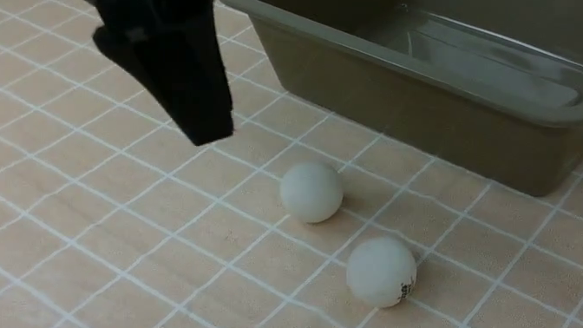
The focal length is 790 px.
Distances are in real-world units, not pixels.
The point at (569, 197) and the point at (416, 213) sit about 4.0 in from each other.
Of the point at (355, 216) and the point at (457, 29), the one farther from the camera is the point at (457, 29).
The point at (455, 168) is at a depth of 21.0 in.
